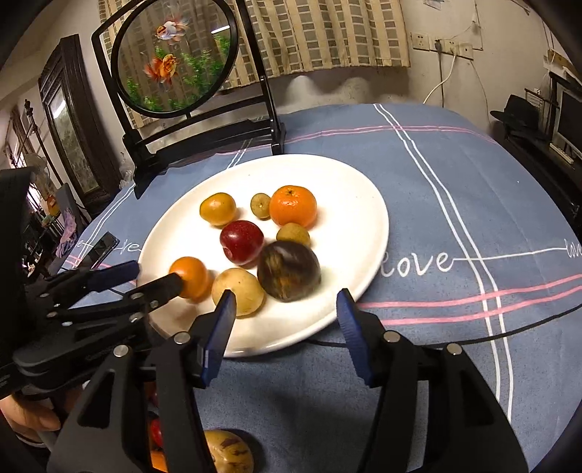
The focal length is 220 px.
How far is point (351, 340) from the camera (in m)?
0.089
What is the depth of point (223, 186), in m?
0.292
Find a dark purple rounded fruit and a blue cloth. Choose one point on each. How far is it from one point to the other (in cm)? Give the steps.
Dark purple rounded fruit: pixel (287, 270), depth ≈ 15.6 cm
Blue cloth: pixel (475, 227), depth ≈ 16.1 cm
Gap in the image plane ≈ 18.6 cm
Depth gap = 16.1 - 15.6 = 0.5 cm
Distance = sqrt(gap in the image plane^2 + depth gap^2) = sqrt(18.6^2 + 0.5^2) = 18.6 cm
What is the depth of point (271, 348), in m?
0.116
